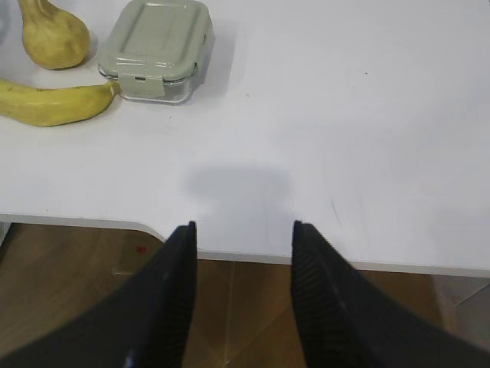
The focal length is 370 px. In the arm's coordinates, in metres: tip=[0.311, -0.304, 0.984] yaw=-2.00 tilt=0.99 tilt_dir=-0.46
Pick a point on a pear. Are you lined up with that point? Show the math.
Pear: pixel (53, 34)
Where the gripper would land, going straight down: (228, 341)
Offset right in the picture ≈ -0.192 m
Offset up in the picture ≈ 0.302 m
Picture right, in the arm's axes = (cos(yaw), sin(yaw)) = (cos(-2.00), sin(-2.00)) = (-0.416, -0.909)
Picture up, in the arm's axes = (-sin(yaw), cos(yaw)) = (0.909, -0.416)
Move = offset right × picture right + offset up × picture up = -0.192 × (-0.416, -0.909) + 0.302 × (0.909, -0.416) = (0.354, 0.049) m
Target = tip + move = (0.311, -0.304) + (0.354, 0.049) = (0.665, -0.255) m
Length of the move = √(0.354² + 0.049²) = 0.357 m
Lined up (within 0.02 m)? 0.357 ≥ 0.02, so no
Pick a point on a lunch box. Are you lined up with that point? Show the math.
Lunch box: pixel (157, 47)
Where the gripper would land, going straight down: (228, 341)
Offset right in the picture ≈ -0.073 m
Offset up in the picture ≈ 0.259 m
Picture right, in the arm's axes = (cos(yaw), sin(yaw)) = (cos(-2.00), sin(-2.00)) = (-0.416, -0.909)
Picture up, in the arm's axes = (-sin(yaw), cos(yaw)) = (0.909, -0.416)
Move = offset right × picture right + offset up × picture up = -0.073 × (-0.416, -0.909) + 0.259 × (0.909, -0.416) = (0.266, -0.041) m
Target = tip + move = (0.311, -0.304) + (0.266, -0.041) = (0.577, -0.345) m
Length of the move = √(0.266² + (-0.041)²) = 0.269 m
Lined up (within 0.02 m)? 0.269 ≥ 0.02, so no
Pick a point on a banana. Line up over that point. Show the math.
Banana: pixel (53, 103)
Where the gripper would land, going straight down: (228, 341)
Offset right in the picture ≈ -0.175 m
Offset up in the picture ≈ 0.217 m
Picture right, in the arm's axes = (cos(yaw), sin(yaw)) = (cos(-2.00), sin(-2.00)) = (-0.416, -0.909)
Picture up, in the arm's axes = (-sin(yaw), cos(yaw)) = (0.909, -0.416)
Move = offset right × picture right + offset up × picture up = -0.175 × (-0.416, -0.909) + 0.217 × (0.909, -0.416) = (0.270, 0.069) m
Target = tip + move = (0.311, -0.304) + (0.270, 0.069) = (0.581, -0.235) m
Length of the move = √(0.270² + 0.069²) = 0.279 m
Lined up already (within 0.02 m)? 0.279 ≥ 0.02, so no
